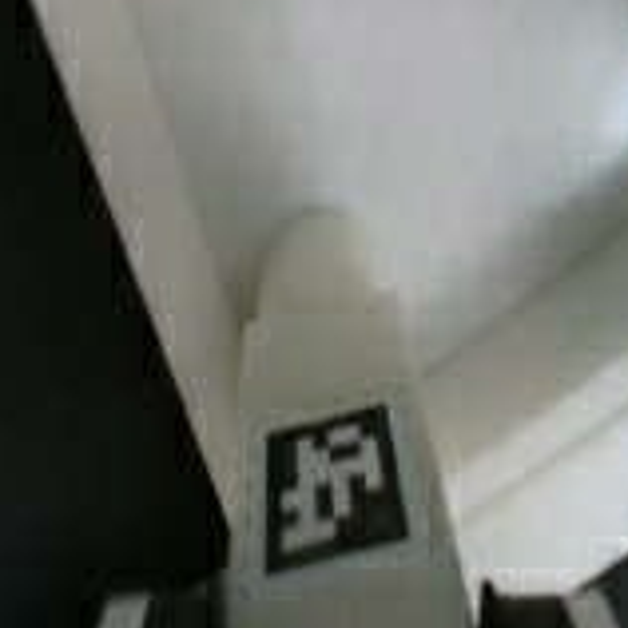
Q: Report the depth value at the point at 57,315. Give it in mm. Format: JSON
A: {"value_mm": 152}
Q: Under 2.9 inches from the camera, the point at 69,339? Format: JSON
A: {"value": false}
